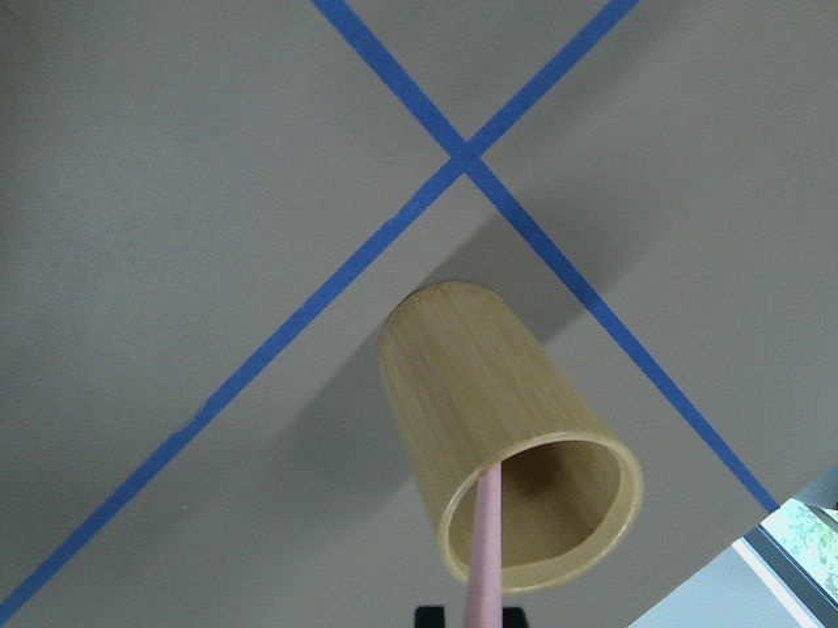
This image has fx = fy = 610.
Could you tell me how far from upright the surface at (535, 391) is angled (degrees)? 0
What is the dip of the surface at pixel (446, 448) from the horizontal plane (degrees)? 89
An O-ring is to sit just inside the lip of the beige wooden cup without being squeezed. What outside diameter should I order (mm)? 74
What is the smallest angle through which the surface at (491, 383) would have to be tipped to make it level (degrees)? 90
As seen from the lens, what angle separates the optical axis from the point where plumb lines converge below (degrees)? 30
